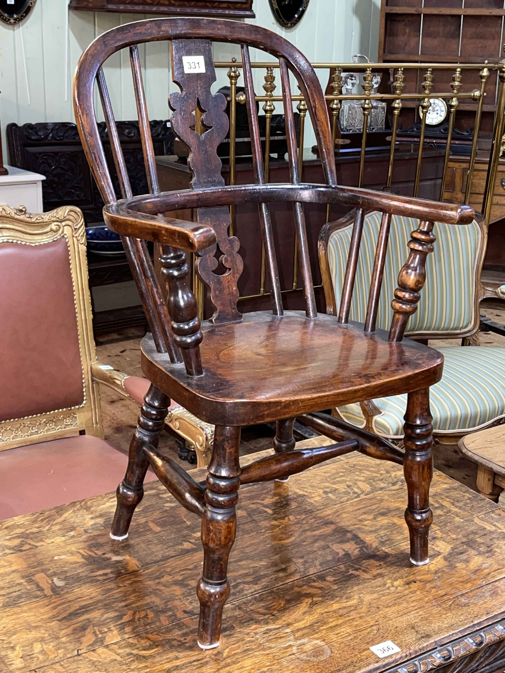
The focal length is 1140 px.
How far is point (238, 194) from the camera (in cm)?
190.0
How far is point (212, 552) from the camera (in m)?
1.52
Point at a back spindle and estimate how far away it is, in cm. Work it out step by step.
Pixel: (139, 245)
Edge pixels: (100, 68), (171, 361)
Span in pixels = sqrt((171 - 100)^2 + (361 - 68)^2) = 301 px
Actual span: about 44.8 cm
Distance from the camera = focal length * actual span / span in pixels = 1140 * 44.8 / 301 = 169.7 cm
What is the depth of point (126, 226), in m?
1.57
